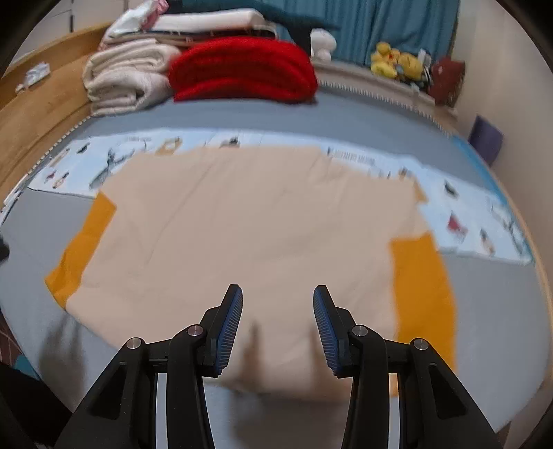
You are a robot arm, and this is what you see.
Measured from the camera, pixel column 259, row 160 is 395mm away.
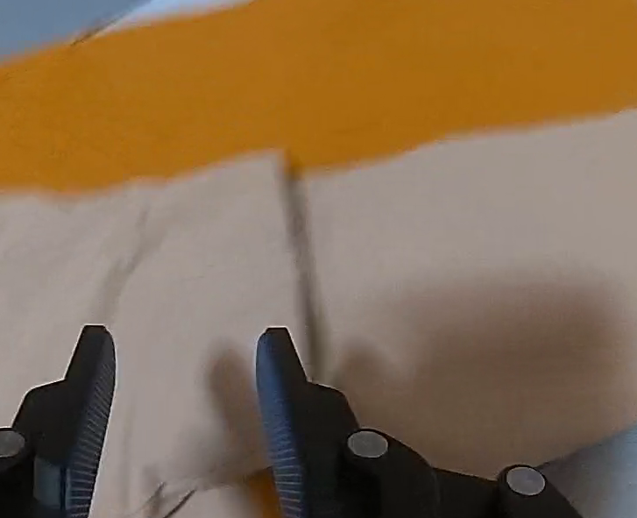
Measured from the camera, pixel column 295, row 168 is 222mm away.
